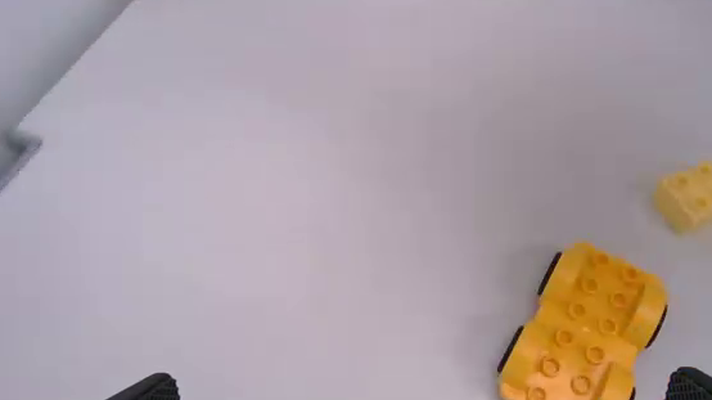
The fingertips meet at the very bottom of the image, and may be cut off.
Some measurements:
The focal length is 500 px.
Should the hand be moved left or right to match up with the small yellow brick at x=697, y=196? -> right
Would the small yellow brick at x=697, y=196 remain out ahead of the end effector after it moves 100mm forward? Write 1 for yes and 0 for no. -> 1
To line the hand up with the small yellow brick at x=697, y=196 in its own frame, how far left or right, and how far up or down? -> right 157mm; down 42mm
